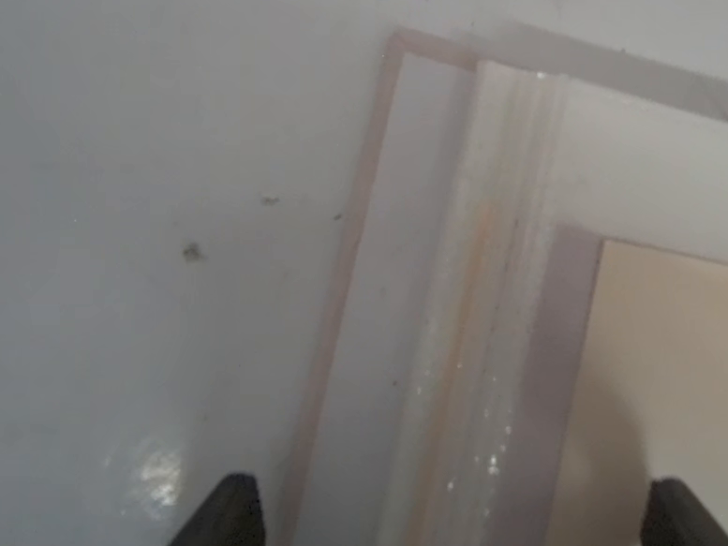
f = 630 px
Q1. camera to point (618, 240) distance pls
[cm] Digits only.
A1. 9.7

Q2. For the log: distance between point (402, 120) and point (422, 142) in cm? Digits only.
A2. 0.5

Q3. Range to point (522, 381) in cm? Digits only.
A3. 10.0

